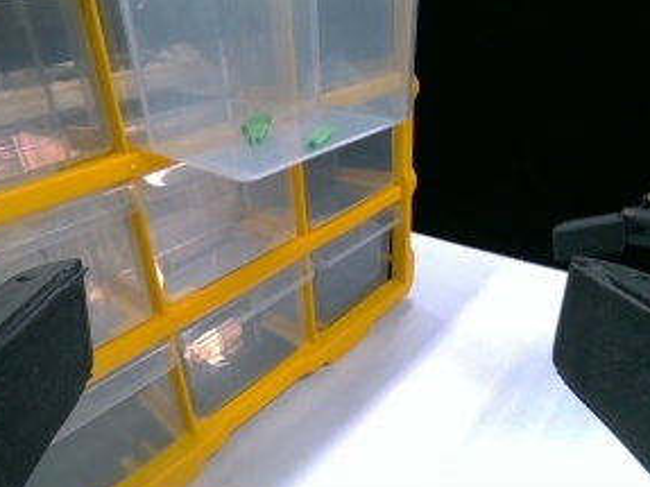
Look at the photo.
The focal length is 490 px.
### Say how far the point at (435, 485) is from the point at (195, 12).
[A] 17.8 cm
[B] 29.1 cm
B

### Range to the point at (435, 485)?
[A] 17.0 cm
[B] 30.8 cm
B

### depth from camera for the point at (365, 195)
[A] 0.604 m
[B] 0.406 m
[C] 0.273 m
B

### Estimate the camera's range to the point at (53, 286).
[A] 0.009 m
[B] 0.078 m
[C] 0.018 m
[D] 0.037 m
B

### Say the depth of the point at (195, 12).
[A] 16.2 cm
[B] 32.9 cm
A

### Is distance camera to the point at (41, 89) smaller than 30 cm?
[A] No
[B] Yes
B

